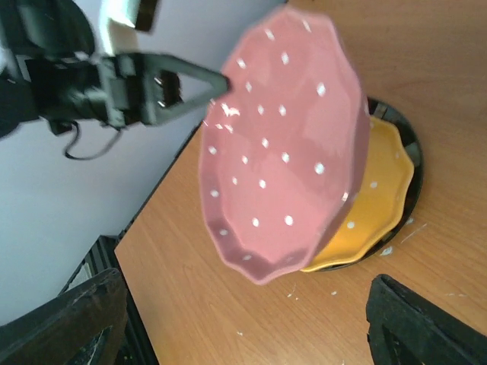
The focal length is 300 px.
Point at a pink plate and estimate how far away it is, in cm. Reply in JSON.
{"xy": [284, 144], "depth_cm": 21.6}
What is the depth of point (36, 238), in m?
0.609
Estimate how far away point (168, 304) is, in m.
0.465
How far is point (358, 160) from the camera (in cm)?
15.1
